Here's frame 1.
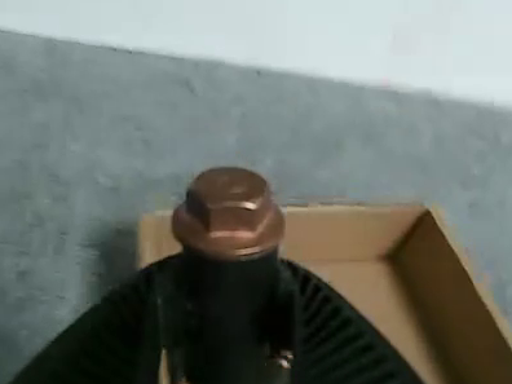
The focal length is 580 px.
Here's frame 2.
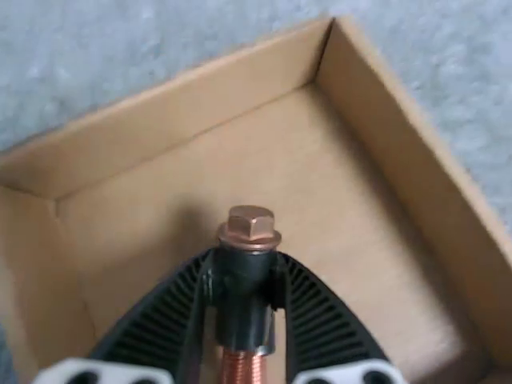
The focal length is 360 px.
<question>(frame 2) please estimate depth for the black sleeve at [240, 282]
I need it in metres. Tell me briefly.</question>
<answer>The distance between the lens and the black sleeve at [240, 282] is 0.115 m.</answer>
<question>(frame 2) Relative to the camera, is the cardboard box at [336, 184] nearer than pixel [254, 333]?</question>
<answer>No</answer>
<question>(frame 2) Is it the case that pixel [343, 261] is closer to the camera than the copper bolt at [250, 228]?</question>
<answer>No</answer>
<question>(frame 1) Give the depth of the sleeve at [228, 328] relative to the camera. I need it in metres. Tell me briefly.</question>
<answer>The camera is separated from the sleeve at [228, 328] by 0.117 m.</answer>
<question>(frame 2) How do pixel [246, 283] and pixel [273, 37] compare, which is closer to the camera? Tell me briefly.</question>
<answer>Looking at pixel [246, 283] and pixel [273, 37], the camera sits closer to pixel [246, 283].</answer>
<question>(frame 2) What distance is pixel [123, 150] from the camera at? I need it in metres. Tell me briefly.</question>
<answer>From where the picture was taken, pixel [123, 150] is about 0.160 m away.</answer>
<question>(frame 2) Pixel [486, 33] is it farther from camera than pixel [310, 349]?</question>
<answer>Yes</answer>
